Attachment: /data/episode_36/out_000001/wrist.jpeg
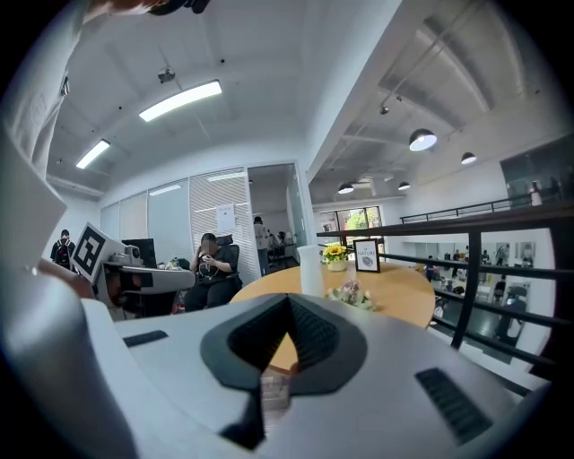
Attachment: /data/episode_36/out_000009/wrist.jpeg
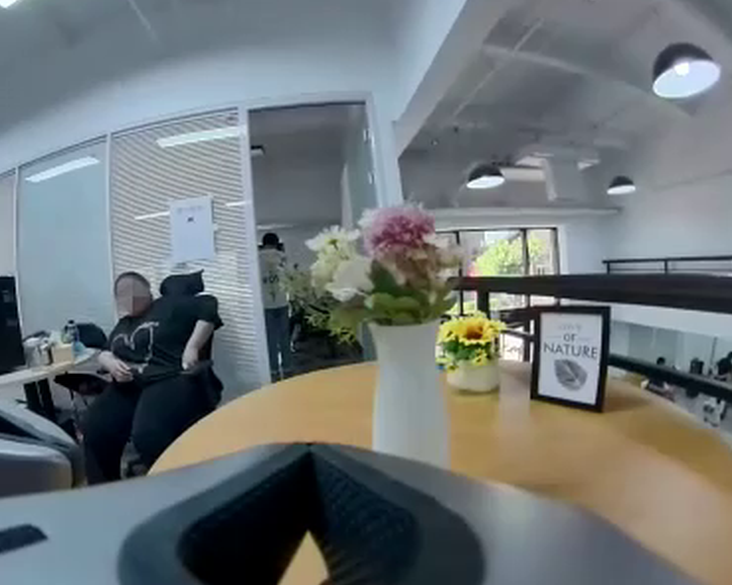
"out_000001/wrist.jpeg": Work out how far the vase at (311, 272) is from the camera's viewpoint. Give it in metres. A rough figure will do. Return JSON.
{"result_m": 0.5}
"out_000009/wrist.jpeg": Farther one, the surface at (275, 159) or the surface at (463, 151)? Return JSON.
{"result": "surface at (463, 151)"}
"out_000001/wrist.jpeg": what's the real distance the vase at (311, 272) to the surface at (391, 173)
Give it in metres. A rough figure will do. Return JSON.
{"result_m": 5.4}
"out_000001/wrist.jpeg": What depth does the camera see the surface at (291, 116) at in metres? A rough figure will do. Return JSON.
{"result_m": 2.1}
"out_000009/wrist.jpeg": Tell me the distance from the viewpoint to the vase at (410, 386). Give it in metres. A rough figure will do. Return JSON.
{"result_m": 0.3}
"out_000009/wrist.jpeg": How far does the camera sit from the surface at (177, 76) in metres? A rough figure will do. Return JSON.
{"result_m": 1.6}
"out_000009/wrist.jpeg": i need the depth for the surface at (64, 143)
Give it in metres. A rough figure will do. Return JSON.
{"result_m": 1.5}
